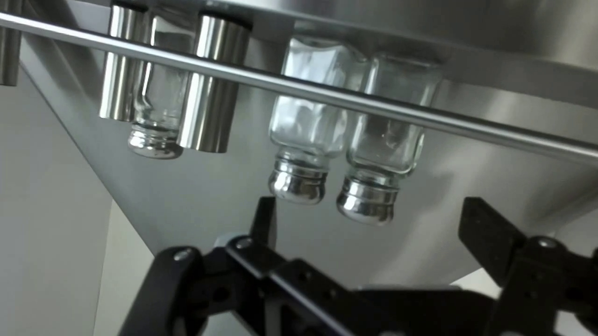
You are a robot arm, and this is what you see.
Relative to the camera, the silver cap at x=368, y=198 sits at a depth of 197 mm.
Between the silver cap at x=368, y=198 and the surface at x=452, y=238, the distance is 150 mm.
Seen from the camera, the surface at x=165, y=99 lies at a depth of 231 mm.
Looking at the surface at x=173, y=79 and the surface at x=202, y=280, the camera sits closer to the surface at x=202, y=280.
Of the pair the surface at x=341, y=37 and the surface at x=452, y=238, the one farther out is the surface at x=452, y=238.
Checking the surface at x=79, y=285 against the surface at x=298, y=33, the one with less depth is the surface at x=298, y=33.
Taking depth into account, the surface at x=173, y=79 and the surface at x=79, y=285 are 710 mm apart.
